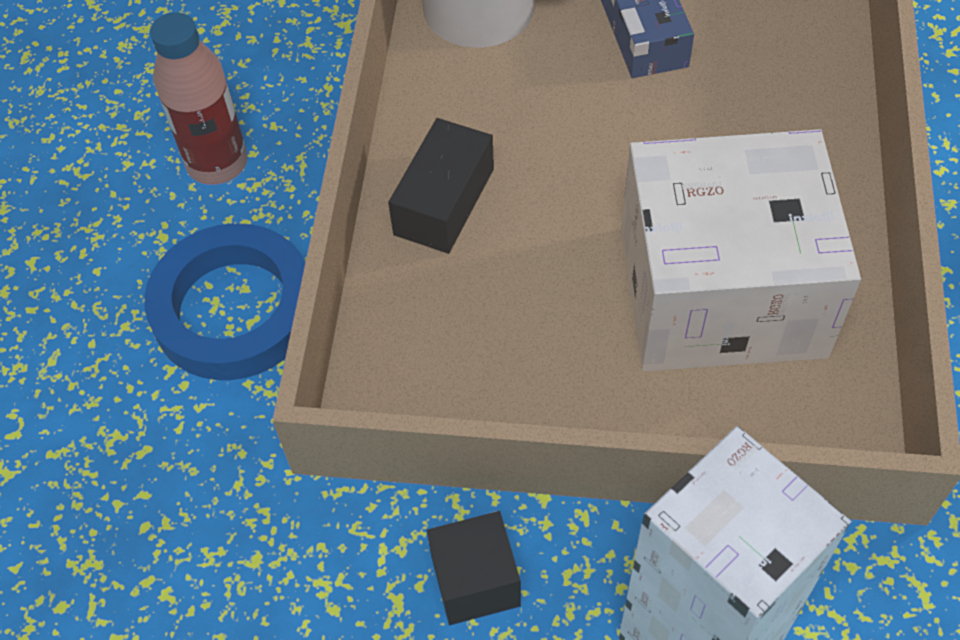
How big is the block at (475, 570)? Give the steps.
Physical size ≈ 6.0 cm
Opposite edges: (463, 520), (487, 615)
Apparent size = √((487 − 463)² + (615 − 520)²) = 98 px
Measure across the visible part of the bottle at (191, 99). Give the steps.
Physical size ≈ 4.6 cm
Opposite edges: (163, 108), (227, 88)
Apparent size = √((227 − 163)² + (108 − 88)²) = 67 px
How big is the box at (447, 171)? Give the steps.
Physical size ≈ 9.2 cm
Opposite edges: (411, 241), (471, 128)
Apparent size = √((471 − 411)² + (241 − 128)²) = 128 px
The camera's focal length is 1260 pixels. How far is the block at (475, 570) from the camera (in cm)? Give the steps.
Depth = focal length × physical size / apparent size = 1260 × 6.0 / 98 = 77.1 cm
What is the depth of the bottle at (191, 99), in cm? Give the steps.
Depth = focal length × physical size / apparent size = 1260 × 4.6 / 67 = 86.5 cm
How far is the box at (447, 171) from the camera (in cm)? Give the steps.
Depth = focal length × physical size / apparent size = 1260 × 9.2 / 128 = 90.6 cm
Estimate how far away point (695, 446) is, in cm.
73.1
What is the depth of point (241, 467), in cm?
81.6
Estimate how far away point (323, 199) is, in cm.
83.3
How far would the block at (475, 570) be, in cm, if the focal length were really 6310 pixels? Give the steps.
Depth = focal length × physical size / apparent size = 6310 × 6.0 / 98 = 386.3 cm
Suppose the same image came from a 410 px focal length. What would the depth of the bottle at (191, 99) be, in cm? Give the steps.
Depth = focal length × physical size / apparent size = 410 × 4.6 / 67 = 28.1 cm
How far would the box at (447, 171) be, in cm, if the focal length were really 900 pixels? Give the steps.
Depth = focal length × physical size / apparent size = 900 × 9.2 / 128 = 64.7 cm
